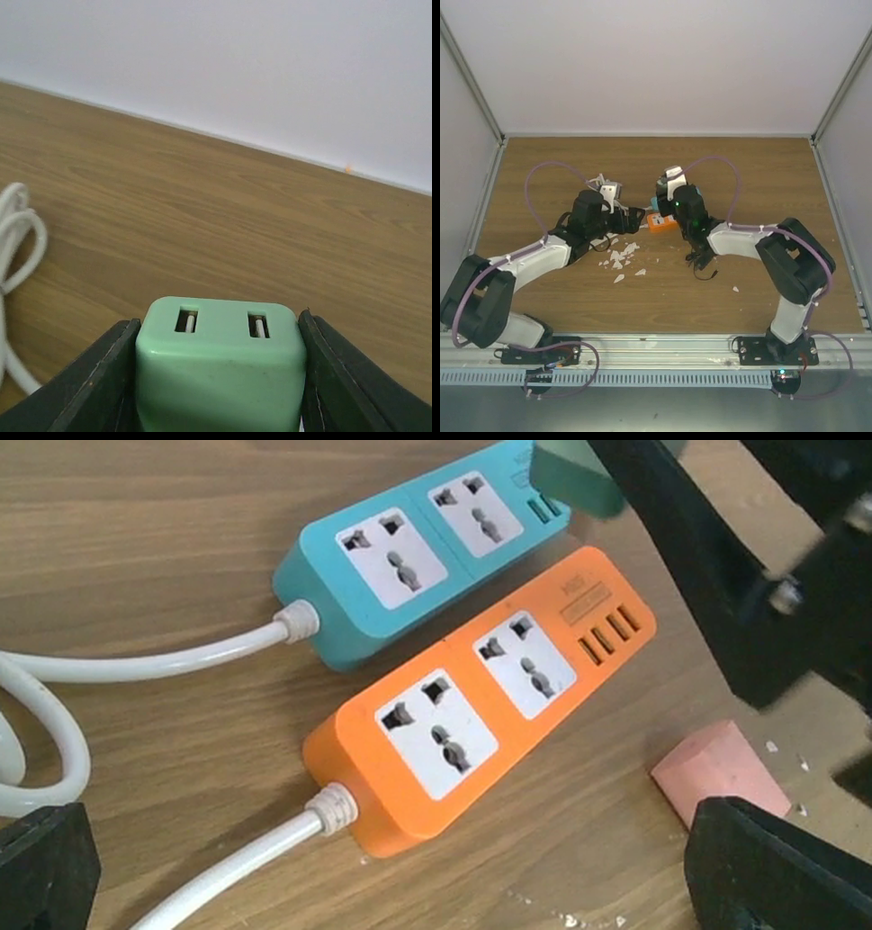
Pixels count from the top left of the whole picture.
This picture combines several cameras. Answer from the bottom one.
(1) Along the approach direction, how far must the gripper still advance to reach the teal power strip at (414,559)?
Solution: 15.5 centimetres
(2) In order to align with the white lead at (154,666), should the arm translate left or right?
Solution: left
(3) What's the along-axis gap between the gripper tips and the white lead at (154,666)?
Solution: 10.6 centimetres
(4) How far sideways must you move the gripper to be aligned with the teal power strip at (414,559)?
Solution: right 1.0 centimetres
